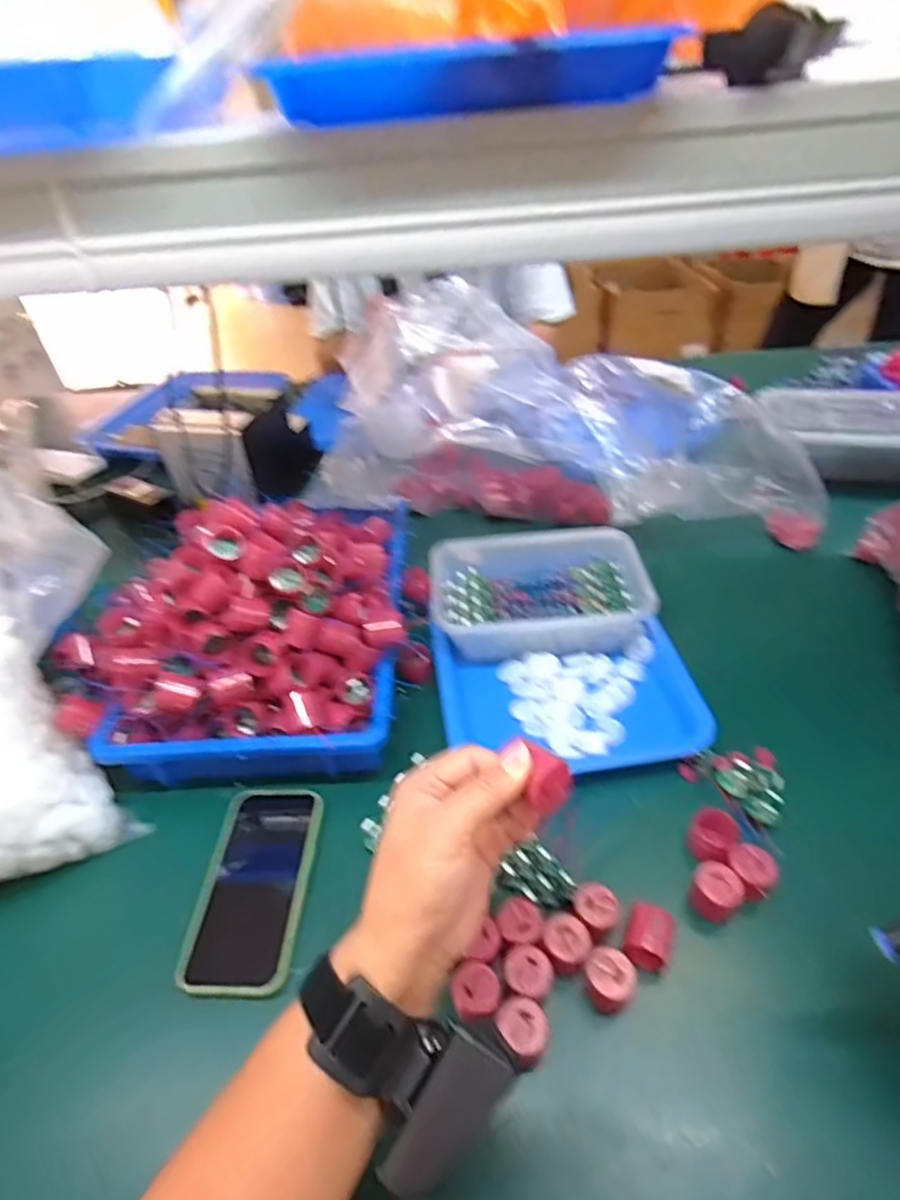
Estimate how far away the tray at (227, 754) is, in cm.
61.0
